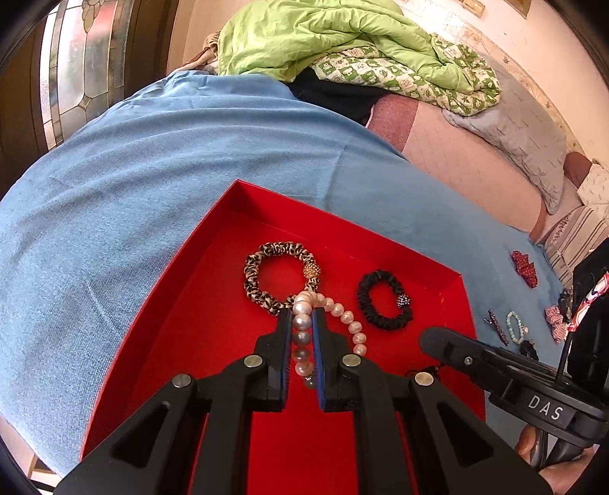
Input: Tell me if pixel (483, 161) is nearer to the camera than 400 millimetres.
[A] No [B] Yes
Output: A
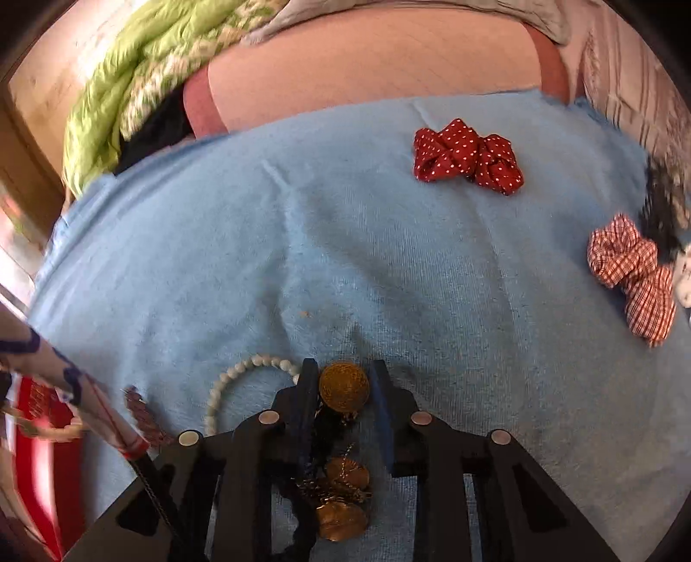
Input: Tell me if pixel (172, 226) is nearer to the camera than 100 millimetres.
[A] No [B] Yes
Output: A
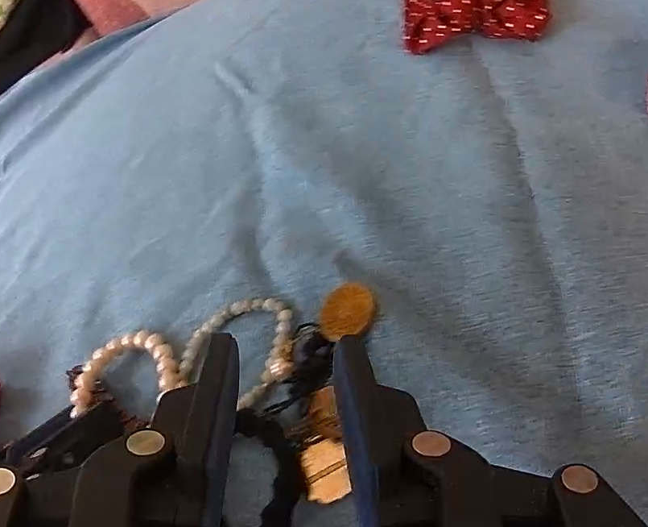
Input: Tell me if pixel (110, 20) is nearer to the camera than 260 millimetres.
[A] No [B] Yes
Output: A
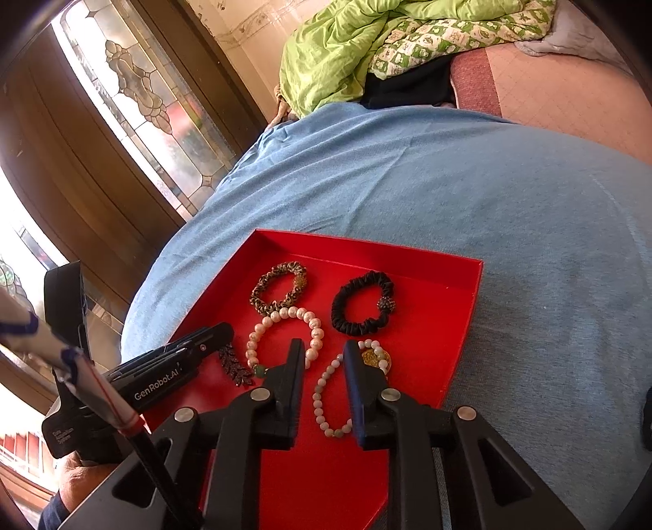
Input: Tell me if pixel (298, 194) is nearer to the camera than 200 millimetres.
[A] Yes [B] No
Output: B
